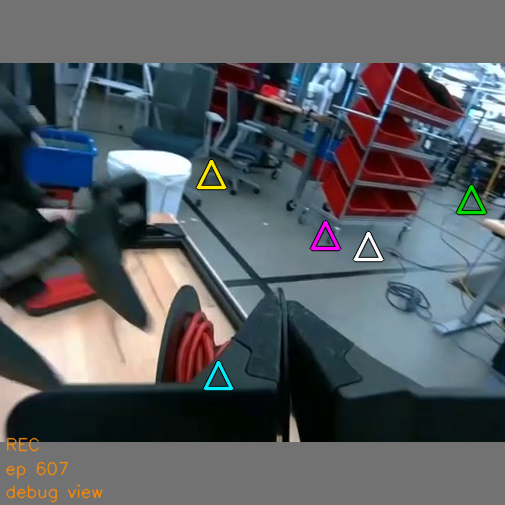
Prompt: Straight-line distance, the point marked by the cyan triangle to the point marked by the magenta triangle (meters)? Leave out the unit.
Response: 3.26

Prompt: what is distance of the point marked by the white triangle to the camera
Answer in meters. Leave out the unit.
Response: 3.28

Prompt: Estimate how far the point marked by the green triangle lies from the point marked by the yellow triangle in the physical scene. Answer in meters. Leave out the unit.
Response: 4.19

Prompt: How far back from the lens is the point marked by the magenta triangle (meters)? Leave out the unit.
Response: 3.23

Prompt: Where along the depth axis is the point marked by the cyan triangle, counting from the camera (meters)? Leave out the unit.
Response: 0.06

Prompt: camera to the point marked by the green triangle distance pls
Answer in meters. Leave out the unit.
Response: 5.34

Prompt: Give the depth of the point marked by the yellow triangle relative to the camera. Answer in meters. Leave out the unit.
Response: 3.75

